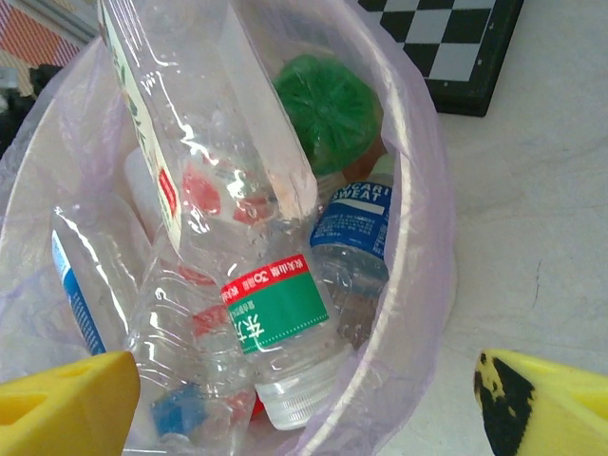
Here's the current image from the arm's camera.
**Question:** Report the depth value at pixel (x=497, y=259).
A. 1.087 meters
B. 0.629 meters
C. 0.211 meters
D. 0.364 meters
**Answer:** D

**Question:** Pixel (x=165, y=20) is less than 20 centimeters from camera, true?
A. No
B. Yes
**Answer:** B

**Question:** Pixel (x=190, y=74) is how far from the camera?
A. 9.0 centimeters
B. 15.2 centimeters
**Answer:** B

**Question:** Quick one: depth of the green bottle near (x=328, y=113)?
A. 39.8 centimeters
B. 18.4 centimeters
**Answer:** B

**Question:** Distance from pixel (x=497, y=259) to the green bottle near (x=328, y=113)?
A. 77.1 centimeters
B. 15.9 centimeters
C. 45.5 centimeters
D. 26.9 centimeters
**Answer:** D

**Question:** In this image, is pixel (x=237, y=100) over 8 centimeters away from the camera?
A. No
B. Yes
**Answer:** B

